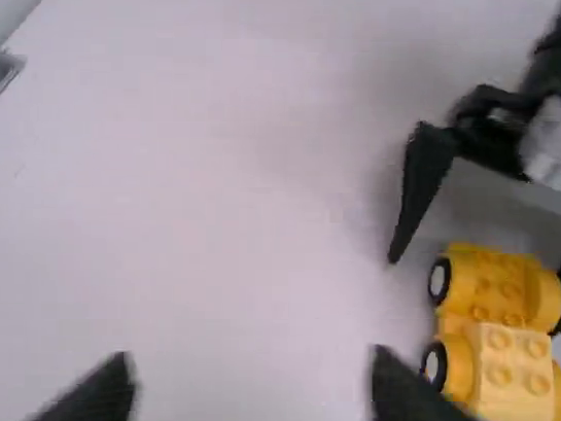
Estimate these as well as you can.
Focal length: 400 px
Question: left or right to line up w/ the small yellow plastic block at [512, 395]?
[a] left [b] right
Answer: [b]

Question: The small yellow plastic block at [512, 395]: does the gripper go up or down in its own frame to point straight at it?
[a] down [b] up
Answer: [a]

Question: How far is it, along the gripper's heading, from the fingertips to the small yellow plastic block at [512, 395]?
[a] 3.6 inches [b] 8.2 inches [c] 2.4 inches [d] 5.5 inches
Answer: [c]

